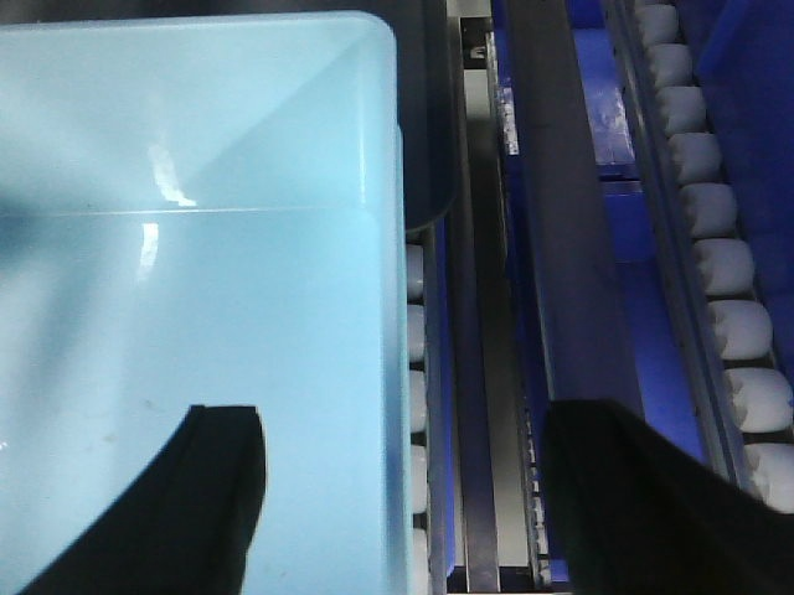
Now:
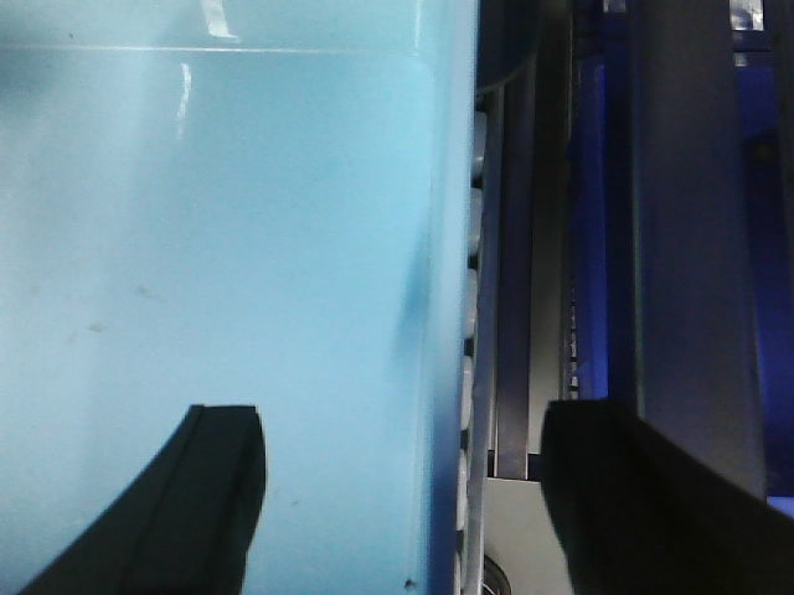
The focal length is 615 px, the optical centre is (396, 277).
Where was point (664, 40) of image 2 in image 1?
[549, 188]
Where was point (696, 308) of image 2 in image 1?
[596, 387]
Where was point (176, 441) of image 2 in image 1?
on the gripper
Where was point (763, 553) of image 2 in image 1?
on the gripper
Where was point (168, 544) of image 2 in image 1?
on the gripper
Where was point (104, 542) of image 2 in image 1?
on the gripper
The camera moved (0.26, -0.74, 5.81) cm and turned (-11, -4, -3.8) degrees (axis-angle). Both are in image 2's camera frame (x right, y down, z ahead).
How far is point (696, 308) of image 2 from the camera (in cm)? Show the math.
In image 1: (596, 387)
Lens distortion: small
Corrected for the turn = (596, 387) rotated by (11, 4, 3.8) degrees = (637, 284)
Disparity in x = 637 - 696 = -59 px
Pixels from centre = 637 - 396 = 241 px
Depth = (focal length * move right - pixels from centre * move ahead) / disparity = (615 * 0.26 - 241 * 5.81) / (-59) = (159.9 - 1400.21) / (-59) = -1240.31 / (-59) = 21.0 cm
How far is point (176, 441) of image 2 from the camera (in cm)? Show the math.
In image 1: it moves with the camera, so can't triangulate
Estimated depth: about 9.4 cm
